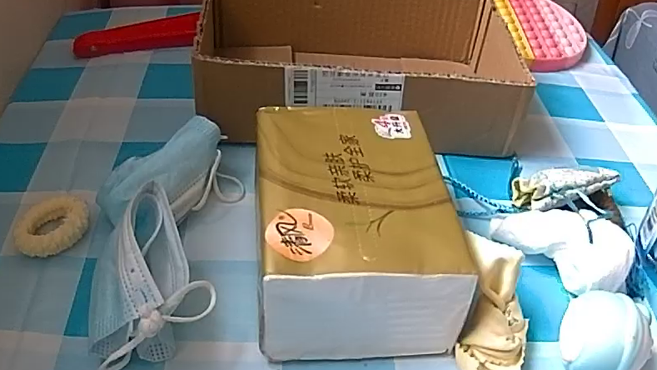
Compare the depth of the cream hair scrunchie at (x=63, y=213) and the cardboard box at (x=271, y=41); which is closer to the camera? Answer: cream hair scrunchie
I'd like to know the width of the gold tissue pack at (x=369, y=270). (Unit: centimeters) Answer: 9
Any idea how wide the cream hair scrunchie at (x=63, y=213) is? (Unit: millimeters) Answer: 48
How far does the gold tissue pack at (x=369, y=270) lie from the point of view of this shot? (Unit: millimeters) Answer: 256
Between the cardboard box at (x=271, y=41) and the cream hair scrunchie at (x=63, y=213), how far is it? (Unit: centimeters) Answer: 24
